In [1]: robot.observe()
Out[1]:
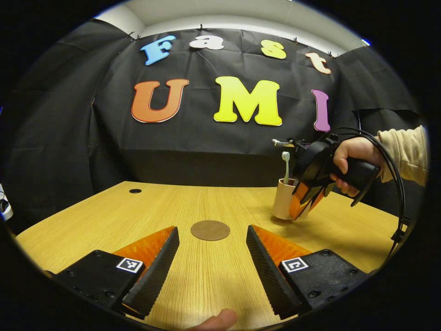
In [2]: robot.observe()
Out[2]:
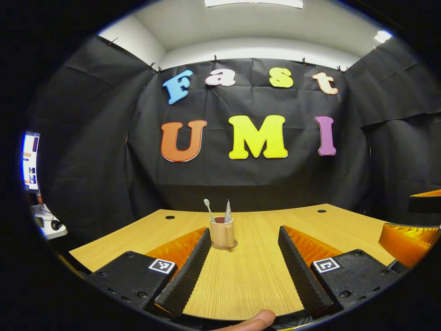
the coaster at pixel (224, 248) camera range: 383mm
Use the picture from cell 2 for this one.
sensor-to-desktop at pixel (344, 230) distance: 350mm
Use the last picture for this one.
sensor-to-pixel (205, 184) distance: 805mm
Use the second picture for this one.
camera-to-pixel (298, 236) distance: 108mm
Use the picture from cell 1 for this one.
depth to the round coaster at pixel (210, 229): 297mm
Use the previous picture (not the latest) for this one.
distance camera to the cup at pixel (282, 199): 318mm
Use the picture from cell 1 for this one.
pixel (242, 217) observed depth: 367mm
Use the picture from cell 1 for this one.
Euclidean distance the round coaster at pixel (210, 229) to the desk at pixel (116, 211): 268mm
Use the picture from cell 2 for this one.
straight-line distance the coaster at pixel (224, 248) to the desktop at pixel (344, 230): 456mm
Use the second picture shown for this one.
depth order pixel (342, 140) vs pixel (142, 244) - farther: pixel (342, 140)
